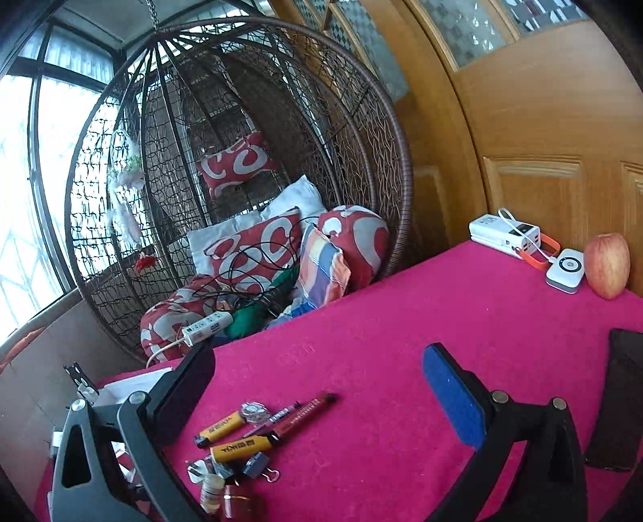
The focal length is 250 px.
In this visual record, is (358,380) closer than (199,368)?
No

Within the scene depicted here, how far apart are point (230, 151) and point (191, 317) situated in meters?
0.65

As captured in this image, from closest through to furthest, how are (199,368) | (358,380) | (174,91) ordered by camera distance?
(199,368), (358,380), (174,91)

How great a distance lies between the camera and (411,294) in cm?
38.5

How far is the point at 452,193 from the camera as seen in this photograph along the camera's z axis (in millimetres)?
525

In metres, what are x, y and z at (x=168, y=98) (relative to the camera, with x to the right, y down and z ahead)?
(-0.561, -0.609, 0.637)

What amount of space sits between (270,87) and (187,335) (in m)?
1.27

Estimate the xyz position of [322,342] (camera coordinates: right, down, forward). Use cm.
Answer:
(0.2, 12.4, 36.3)

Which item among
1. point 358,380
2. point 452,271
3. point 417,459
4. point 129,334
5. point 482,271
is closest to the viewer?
point 417,459

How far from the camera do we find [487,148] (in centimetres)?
37.8

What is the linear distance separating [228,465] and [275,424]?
0.08 meters

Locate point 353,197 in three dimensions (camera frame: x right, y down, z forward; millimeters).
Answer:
(103, -205, 776)

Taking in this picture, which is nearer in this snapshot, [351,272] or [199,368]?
[199,368]

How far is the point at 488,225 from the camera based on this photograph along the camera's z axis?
39.7 centimetres

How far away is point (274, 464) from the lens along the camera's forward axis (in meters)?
0.19

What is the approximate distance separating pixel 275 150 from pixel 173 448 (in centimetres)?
100.8

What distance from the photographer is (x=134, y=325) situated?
0.57m

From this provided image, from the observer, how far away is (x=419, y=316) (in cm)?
32.9

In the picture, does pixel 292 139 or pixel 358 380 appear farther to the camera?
pixel 292 139

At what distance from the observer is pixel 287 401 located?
0.28 meters

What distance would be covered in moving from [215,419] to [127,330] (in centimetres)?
47.5

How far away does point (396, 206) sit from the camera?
0.53 m

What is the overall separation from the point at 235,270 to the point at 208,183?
0.40m
